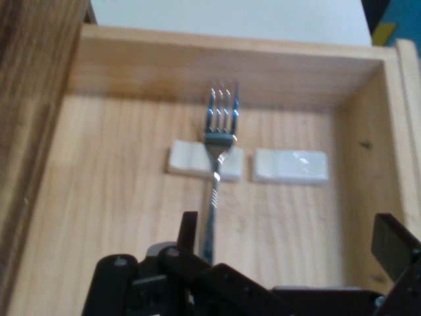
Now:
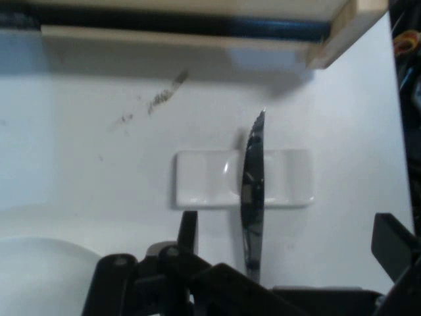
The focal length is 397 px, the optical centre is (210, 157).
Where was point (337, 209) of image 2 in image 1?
out of view
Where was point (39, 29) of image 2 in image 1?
out of view
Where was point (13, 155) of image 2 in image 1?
out of view
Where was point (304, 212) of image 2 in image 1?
out of view
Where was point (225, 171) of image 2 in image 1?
out of view
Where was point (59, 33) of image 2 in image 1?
out of view
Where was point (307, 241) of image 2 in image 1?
out of view
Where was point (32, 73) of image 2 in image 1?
out of view
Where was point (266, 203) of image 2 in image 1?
out of view
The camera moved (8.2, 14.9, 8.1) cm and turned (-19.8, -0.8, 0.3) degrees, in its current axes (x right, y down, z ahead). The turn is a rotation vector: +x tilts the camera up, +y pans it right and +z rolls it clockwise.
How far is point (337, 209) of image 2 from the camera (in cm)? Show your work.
Same point in image 1: out of view, so can't triangulate
Depth by eye ≈ 29.6 cm
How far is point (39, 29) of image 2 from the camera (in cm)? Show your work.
Same point in image 1: out of view, so can't triangulate
Depth by eye ≈ 24.6 cm
